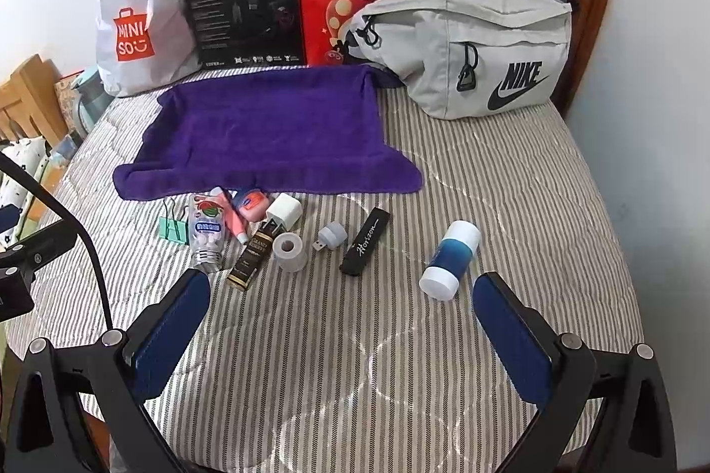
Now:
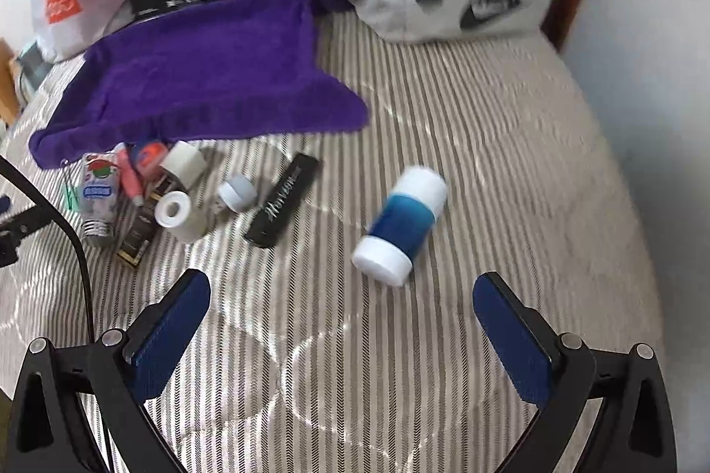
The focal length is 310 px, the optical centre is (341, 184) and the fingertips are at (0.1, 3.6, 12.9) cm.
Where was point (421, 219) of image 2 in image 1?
[465, 255]
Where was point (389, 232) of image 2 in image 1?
[444, 263]
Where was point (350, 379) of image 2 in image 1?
[417, 365]
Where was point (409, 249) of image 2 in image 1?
[458, 275]
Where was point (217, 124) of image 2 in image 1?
[310, 181]
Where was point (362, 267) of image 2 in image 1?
[426, 287]
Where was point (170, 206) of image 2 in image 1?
[284, 243]
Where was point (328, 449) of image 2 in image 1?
[401, 417]
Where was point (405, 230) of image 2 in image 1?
[455, 262]
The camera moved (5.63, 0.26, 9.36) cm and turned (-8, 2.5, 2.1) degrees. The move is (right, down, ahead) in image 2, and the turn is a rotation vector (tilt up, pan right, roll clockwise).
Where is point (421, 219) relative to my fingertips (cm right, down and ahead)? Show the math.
Match in image 1: (465, 255)
Lens distortion: too large to triangulate
Estimated depth: about 18.8 cm
Right of the camera: about 5.0 cm
Down from the camera: about 2.2 cm
Offset = (right, down, depth) - fingertips = (5.0, 2.2, 18.8) - (0.1, 3.6, 12.9) = (4.9, -1.4, 5.9) cm
Between the fingers? no
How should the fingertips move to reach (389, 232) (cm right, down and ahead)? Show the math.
Match in image 1: (444, 263)
Lens distortion: too large to triangulate
Estimated depth: about 18.2 cm
Right of the camera = (x - centre x) * depth / focal length = (389 - 341) * 18.2 / 310 = 2.8 cm
Down from the camera = (y - centre y) * depth / focal length = (232 - 184) * 18.2 / 310 = 2.8 cm
Offset = (right, down, depth) - fingertips = (2.8, 2.8, 18.2) - (0.1, 3.6, 12.9) = (2.7, -0.8, 5.3) cm
Between the fingers? no
